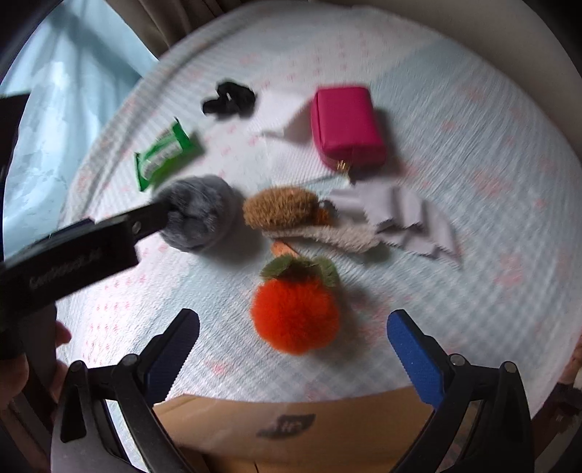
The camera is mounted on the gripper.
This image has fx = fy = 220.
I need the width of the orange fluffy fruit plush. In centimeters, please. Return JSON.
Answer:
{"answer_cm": 6.7}
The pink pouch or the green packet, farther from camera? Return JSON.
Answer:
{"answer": "green packet"}
